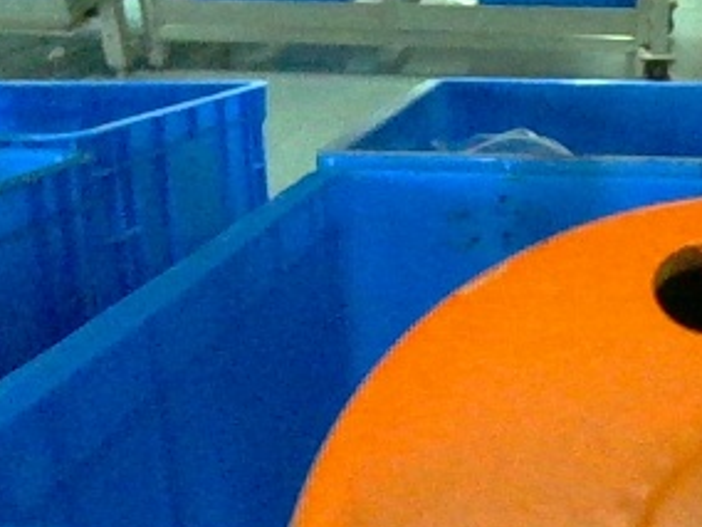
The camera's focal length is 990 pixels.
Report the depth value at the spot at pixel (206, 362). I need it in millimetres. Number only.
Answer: 395
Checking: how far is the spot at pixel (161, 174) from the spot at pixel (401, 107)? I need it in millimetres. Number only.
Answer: 201
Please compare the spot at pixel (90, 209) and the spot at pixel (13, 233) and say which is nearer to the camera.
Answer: spot at pixel (13, 233)
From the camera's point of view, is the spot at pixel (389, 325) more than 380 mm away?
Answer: yes
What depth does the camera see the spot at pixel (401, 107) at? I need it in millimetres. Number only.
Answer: 861
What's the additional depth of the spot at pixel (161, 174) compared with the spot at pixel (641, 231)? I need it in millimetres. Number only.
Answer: 765
